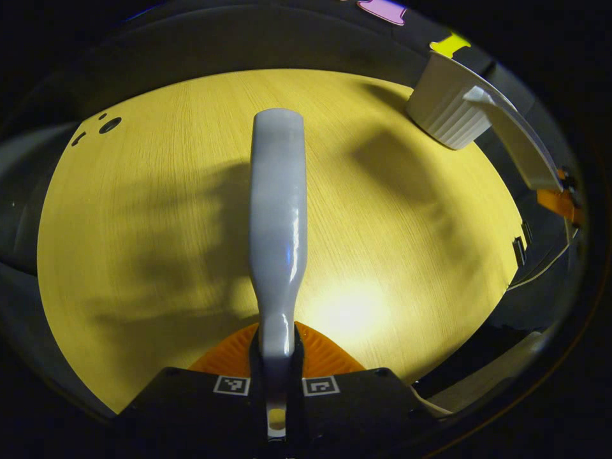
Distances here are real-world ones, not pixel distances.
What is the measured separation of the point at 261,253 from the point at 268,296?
0.081 ft

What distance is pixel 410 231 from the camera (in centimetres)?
20.8

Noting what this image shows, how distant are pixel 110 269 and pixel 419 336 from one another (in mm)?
337

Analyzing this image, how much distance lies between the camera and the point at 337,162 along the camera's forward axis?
22.2 cm

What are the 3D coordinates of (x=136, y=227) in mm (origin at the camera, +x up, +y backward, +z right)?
(4, -150, -165)

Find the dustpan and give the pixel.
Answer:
(514, 143)

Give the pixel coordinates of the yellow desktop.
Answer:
[157, 210]

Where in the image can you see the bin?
(444, 111)

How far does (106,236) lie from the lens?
13.7 centimetres

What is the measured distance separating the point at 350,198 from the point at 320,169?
1.91 inches

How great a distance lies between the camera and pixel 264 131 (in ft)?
0.340

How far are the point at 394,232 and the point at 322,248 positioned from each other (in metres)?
0.083

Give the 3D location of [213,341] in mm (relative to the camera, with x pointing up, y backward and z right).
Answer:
(-107, -134, -74)

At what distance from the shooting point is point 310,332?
0.113 m

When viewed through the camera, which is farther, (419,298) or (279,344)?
(419,298)

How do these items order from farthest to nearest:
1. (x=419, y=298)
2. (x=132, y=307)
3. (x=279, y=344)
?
(x=419, y=298)
(x=132, y=307)
(x=279, y=344)

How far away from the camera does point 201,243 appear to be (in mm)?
161

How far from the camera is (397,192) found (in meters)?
0.225

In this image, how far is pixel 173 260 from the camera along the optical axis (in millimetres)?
150

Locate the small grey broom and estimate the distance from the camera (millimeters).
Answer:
(278,210), 97 millimeters

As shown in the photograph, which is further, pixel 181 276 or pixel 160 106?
pixel 160 106
